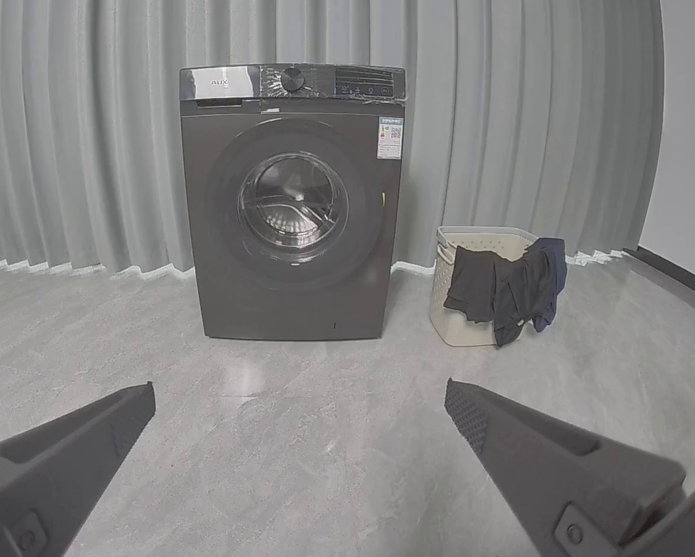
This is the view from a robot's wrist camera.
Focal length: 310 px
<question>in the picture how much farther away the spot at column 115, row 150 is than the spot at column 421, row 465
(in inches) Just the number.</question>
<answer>14.9</answer>
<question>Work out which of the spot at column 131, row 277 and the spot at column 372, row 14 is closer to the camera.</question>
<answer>spot at column 372, row 14</answer>
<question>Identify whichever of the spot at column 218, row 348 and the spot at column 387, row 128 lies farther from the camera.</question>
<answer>spot at column 218, row 348</answer>
